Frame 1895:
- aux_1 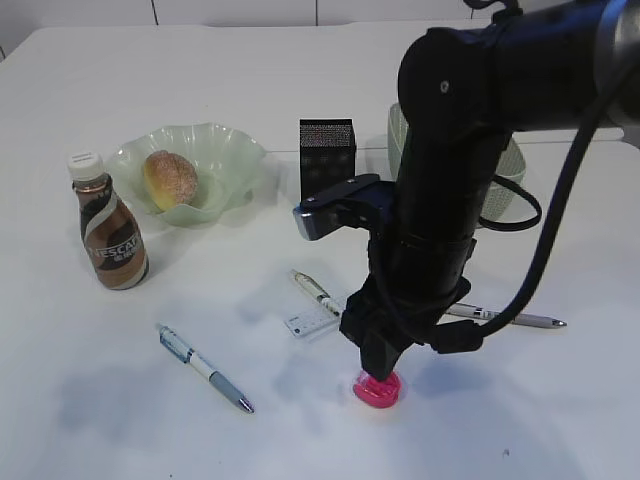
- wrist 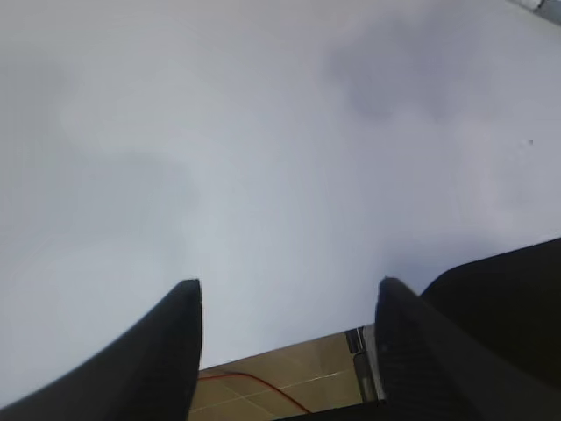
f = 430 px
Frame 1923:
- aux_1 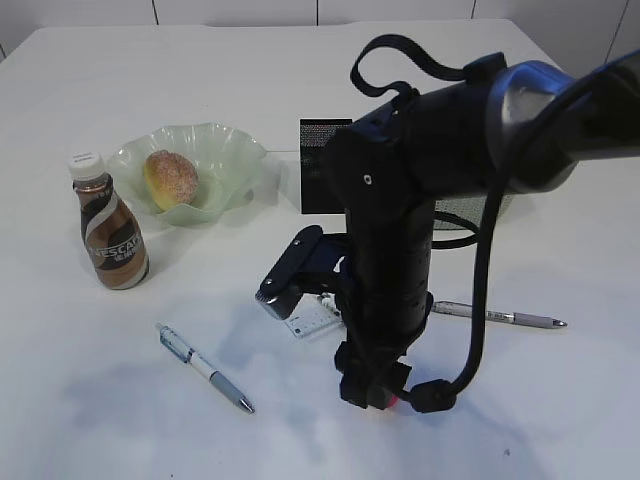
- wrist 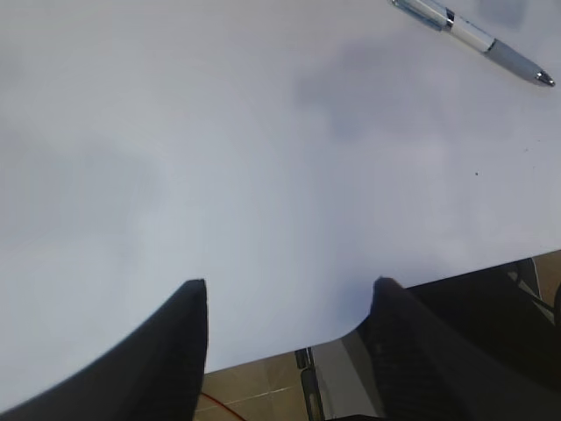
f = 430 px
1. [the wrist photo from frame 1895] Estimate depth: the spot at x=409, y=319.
Approx. 93 millimetres
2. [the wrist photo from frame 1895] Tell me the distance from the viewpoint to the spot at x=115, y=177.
Approx. 326 millimetres
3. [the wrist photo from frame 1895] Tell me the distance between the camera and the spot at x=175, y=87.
Approx. 319 millimetres
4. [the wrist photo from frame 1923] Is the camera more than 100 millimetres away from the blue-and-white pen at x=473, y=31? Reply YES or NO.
YES
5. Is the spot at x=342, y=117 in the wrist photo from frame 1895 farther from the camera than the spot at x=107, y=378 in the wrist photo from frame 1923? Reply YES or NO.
YES
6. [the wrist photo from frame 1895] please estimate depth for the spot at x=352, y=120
Approx. 311 millimetres
